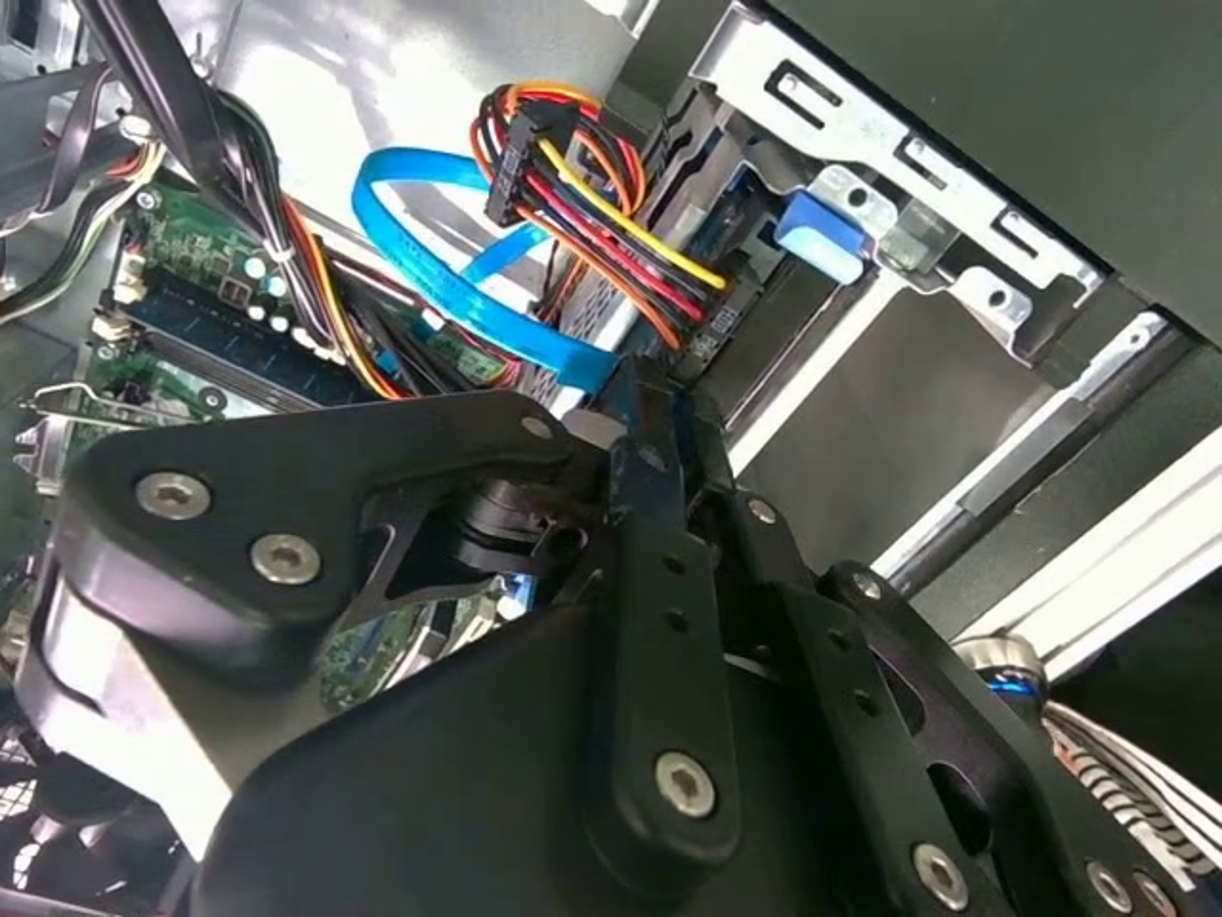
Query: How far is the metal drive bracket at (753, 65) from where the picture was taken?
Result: 114 mm
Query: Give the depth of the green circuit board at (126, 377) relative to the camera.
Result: 313 mm
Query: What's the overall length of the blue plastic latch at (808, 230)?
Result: 17 mm
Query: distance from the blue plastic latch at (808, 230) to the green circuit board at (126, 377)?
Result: 296 mm
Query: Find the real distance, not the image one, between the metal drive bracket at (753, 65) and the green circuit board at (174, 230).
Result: 251 mm
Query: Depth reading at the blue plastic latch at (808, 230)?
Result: 134 mm
